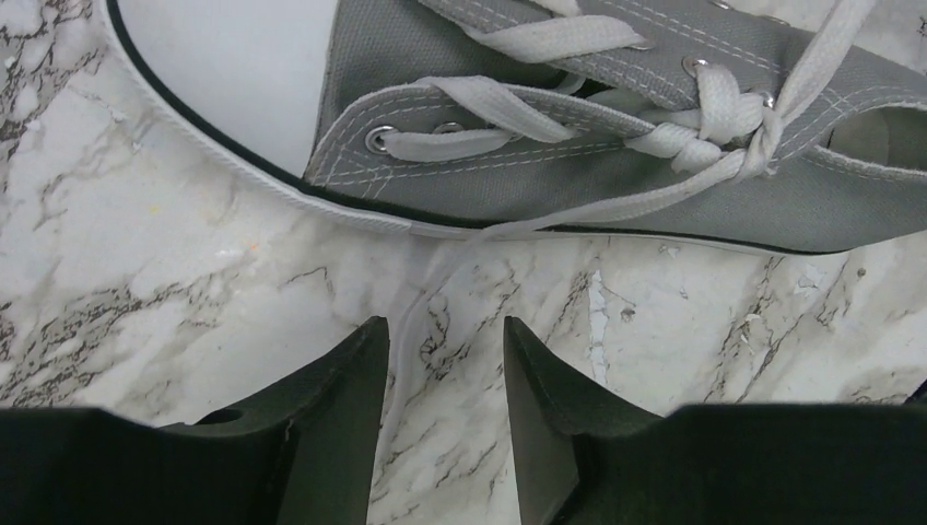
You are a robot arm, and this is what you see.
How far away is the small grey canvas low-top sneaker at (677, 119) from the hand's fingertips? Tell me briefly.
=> approx 8.7 cm
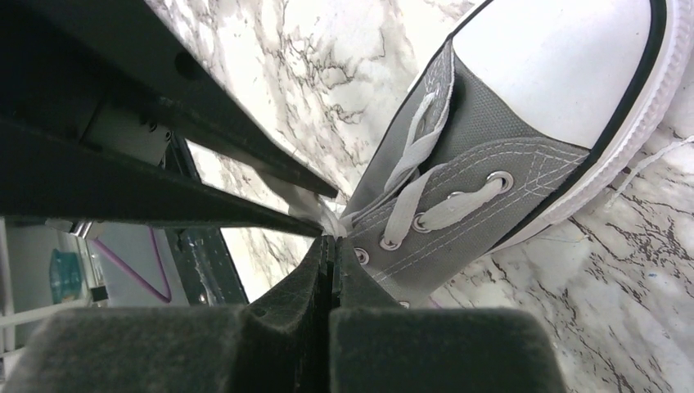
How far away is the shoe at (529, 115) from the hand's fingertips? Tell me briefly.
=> approx 8.6 cm
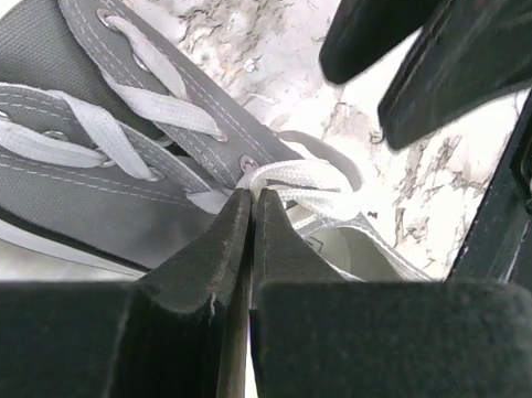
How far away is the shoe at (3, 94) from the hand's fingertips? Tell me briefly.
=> approx 7.9 cm
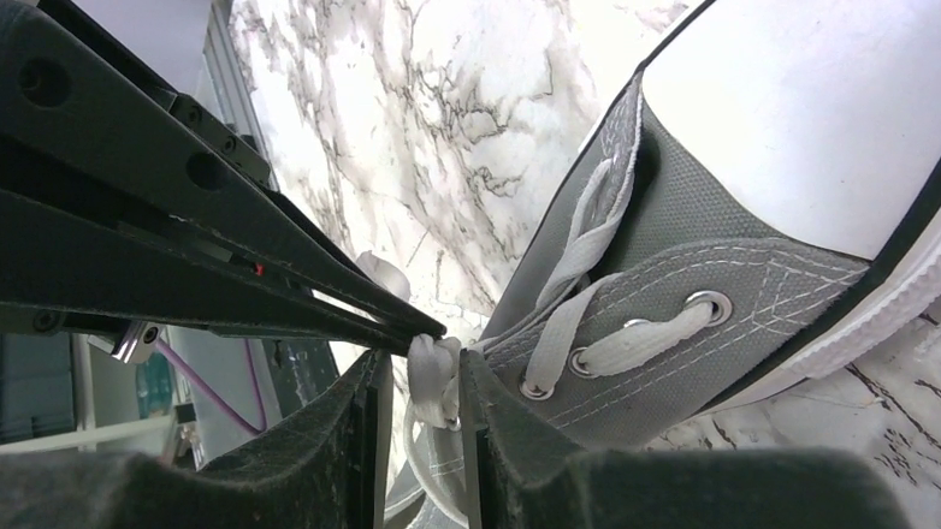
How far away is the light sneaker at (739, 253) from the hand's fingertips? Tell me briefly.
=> approx 8.3 cm
